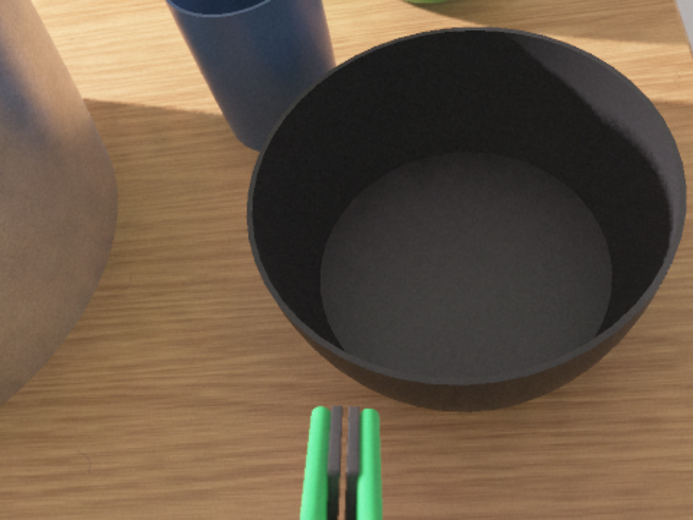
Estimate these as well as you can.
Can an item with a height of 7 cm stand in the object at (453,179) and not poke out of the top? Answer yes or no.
No.
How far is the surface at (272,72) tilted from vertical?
Approx. 1 deg.
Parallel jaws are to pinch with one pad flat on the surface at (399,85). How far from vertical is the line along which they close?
Approx. 83 deg.
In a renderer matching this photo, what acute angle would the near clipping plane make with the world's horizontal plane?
Approx. 32 deg.
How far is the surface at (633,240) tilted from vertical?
Approx. 16 deg.
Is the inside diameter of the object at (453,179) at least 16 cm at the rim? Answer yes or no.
No.
